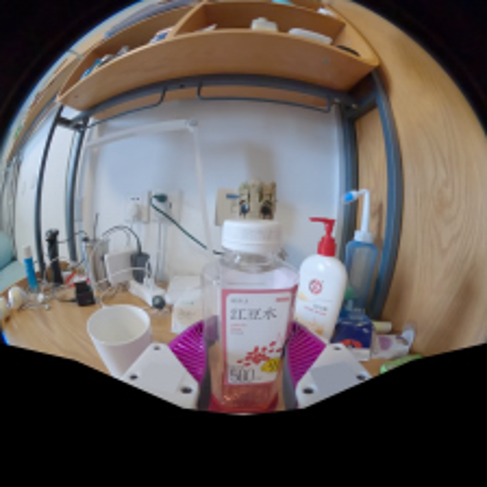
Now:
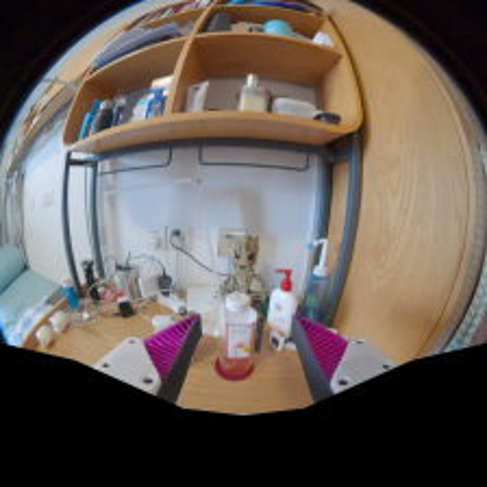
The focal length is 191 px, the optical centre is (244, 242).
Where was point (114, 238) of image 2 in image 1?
[90, 211]
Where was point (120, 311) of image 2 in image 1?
[77, 297]
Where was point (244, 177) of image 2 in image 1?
[252, 129]
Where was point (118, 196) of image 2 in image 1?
[100, 161]
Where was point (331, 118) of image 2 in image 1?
[349, 51]
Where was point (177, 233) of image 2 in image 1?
[162, 199]
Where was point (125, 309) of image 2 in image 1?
[82, 294]
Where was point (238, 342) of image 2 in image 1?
[252, 347]
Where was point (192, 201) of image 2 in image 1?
[185, 157]
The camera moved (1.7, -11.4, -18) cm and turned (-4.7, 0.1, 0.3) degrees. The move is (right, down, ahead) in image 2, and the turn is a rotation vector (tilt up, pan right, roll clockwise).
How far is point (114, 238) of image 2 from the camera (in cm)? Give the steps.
In image 1: (90, 211)
Lens distortion: too large to triangulate
Depth by eye ≈ 61.4 cm
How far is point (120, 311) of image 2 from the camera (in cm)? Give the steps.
In image 1: (77, 297)
Lens distortion: too large to triangulate
Depth by eye ≈ 44.9 cm
